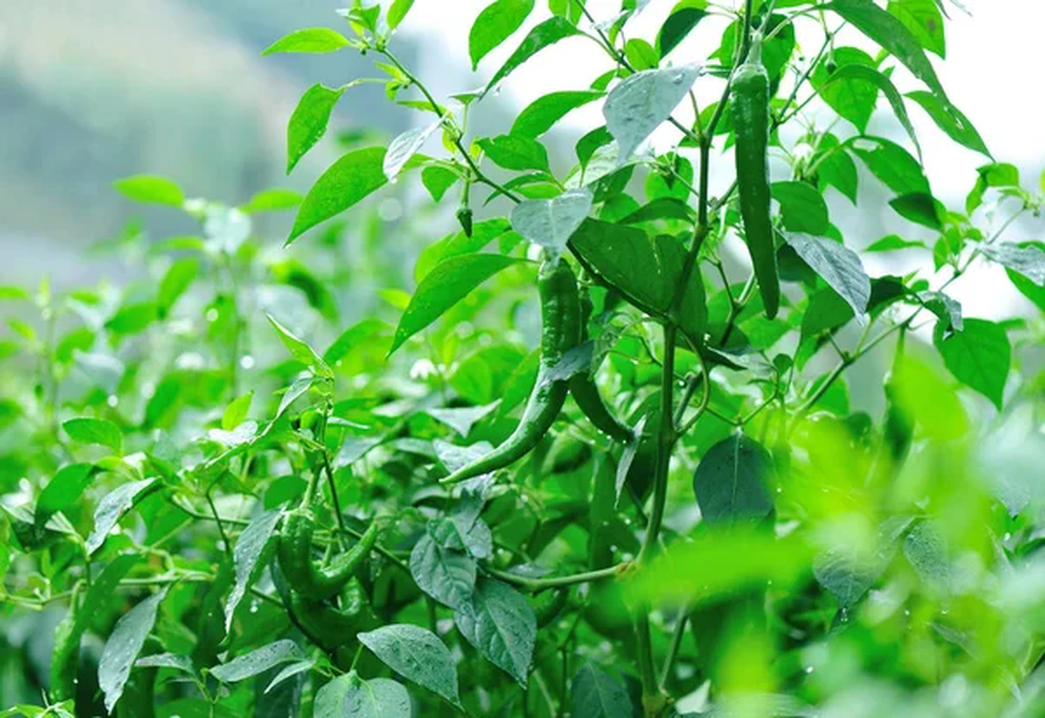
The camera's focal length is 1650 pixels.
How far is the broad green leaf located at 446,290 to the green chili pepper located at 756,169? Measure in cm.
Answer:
17.8 cm.
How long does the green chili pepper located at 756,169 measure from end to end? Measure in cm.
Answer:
13.2 cm.
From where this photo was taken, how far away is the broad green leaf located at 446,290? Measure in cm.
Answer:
85.8 cm.
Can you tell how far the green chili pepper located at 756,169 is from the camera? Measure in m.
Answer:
0.779 m.
